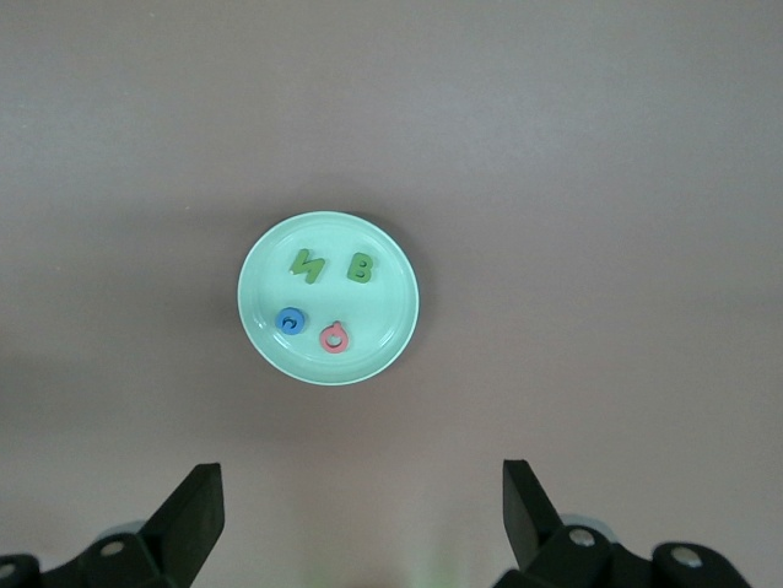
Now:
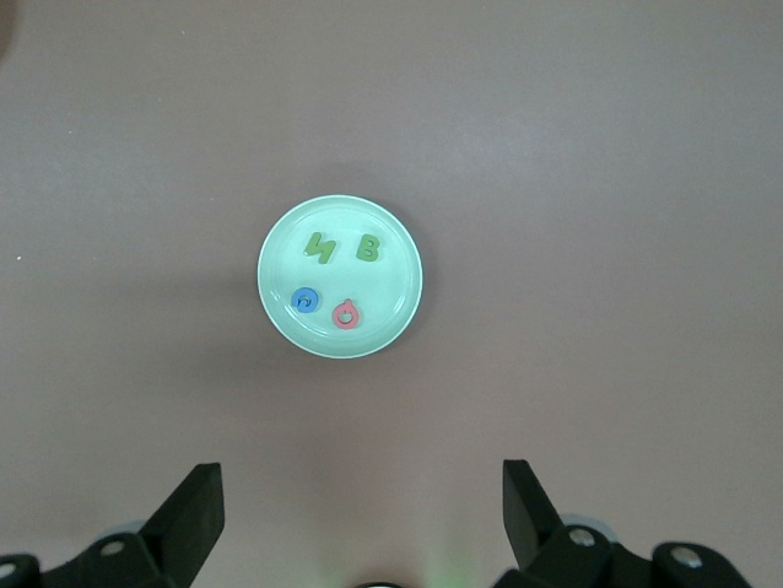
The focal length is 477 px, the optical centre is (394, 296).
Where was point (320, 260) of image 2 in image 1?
[308, 280]
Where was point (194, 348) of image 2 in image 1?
[171, 367]
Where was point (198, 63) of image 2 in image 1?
[168, 53]
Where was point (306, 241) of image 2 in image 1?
[292, 258]
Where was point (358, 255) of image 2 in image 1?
[349, 276]
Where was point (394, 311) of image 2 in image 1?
[388, 334]
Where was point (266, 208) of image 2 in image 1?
[248, 220]
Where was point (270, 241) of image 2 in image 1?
[252, 259]
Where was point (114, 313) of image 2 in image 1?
[82, 328]
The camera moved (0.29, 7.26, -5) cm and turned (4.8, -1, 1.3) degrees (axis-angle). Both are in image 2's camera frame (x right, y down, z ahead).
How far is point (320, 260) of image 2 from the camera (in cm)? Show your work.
Match in image 1: (308, 280)
Lens distortion: small
Without the rotation = (308, 280) rotated by (-4.8, 1, -1.3) degrees = (317, 322)
Shift in y = 322 - 260 = 62 px
Pixels from centre = 322 - 296 = 26 px
Depth = (focal length × move down - pixels from centre × move ahead) / shift = (477 × 7.26 - 26 × (-5)) / 62 = (3463.02 - (-130)) / 62 = 3593.02 / 62 = 58.0 cm
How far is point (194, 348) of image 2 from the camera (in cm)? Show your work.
Match in image 1: (171, 367)
Lens distortion: small
Without the rotation = (171, 367) rotated by (-4.8, 1, -1.3) degrees = (180, 413)
Shift in y = 413 - 348 = 65 px
Pixels from centre = 413 - 296 = 117 px
Depth = (focal length × move down - pixels from centre × move ahead) / shift = (477 × 7.26 - 117 × (-5)) / 65 = (3463.02 - (-585)) / 65 = 4048.02 / 65 = 62.3 cm
